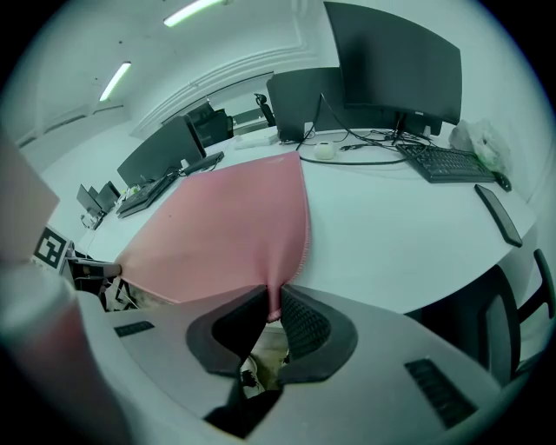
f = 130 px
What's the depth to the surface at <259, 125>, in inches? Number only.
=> 100.5
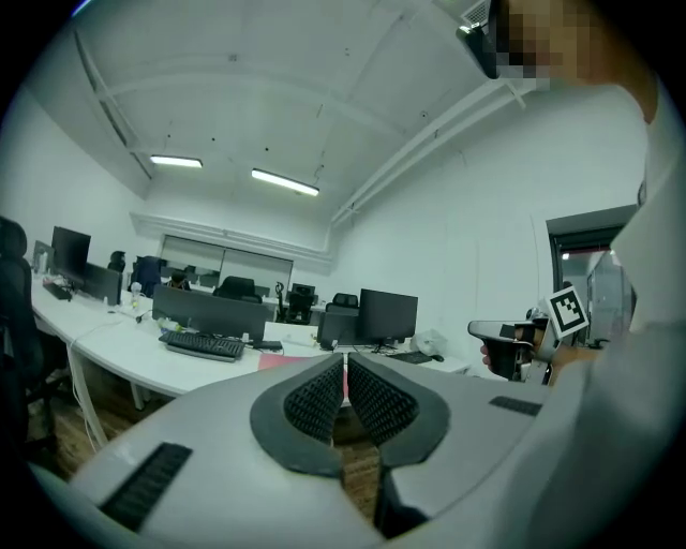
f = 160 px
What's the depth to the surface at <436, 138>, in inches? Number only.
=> 48.7
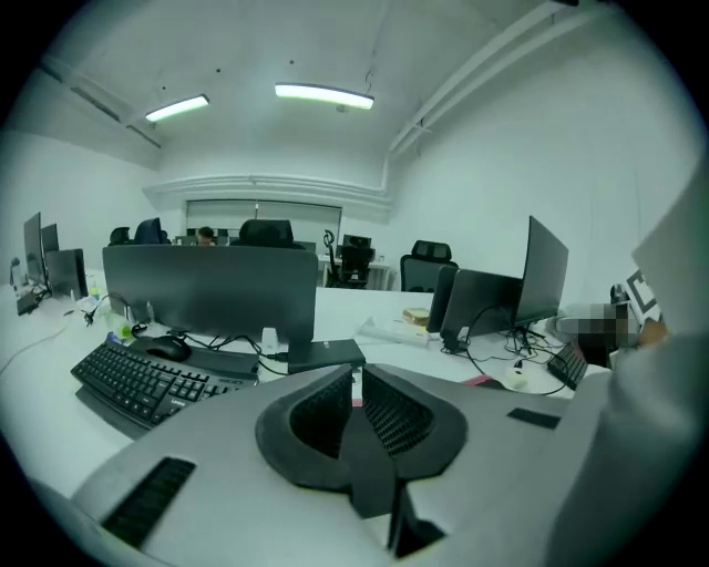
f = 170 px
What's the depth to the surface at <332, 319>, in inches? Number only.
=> 24.1
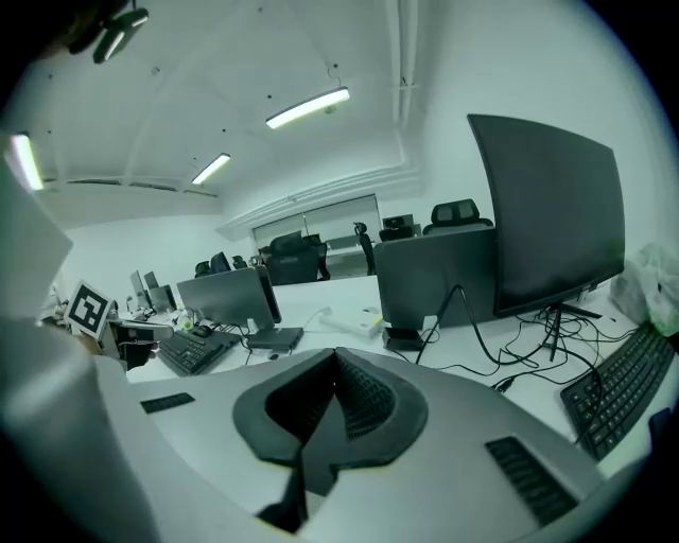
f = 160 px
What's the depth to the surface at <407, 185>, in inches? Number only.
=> 110.1
